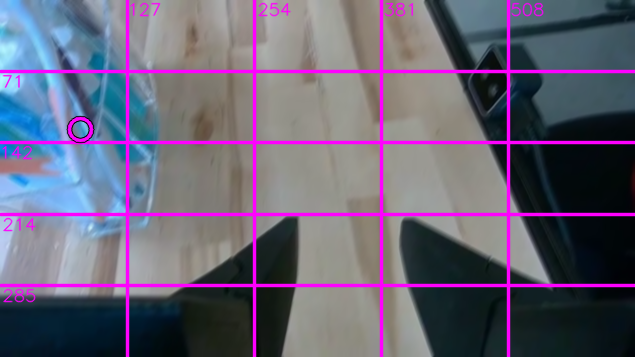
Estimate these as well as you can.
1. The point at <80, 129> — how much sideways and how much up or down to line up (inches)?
Correction is 5.8 inches left and 0.8 inches up.
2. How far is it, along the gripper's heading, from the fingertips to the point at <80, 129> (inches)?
3.3 inches along the approach axis.
